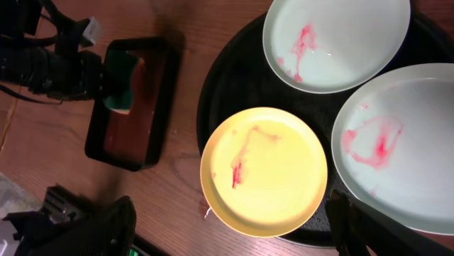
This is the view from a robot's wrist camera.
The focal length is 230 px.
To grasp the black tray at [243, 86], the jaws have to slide right.
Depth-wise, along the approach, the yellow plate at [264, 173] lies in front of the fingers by 22.1 cm.
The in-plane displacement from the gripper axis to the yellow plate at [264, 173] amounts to 5.9 cm right and 14.0 cm down.
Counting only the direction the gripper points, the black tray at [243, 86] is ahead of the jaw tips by 32.0 cm.
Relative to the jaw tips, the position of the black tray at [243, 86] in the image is higher.
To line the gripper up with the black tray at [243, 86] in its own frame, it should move 3.0 cm right and 3.0 cm down.
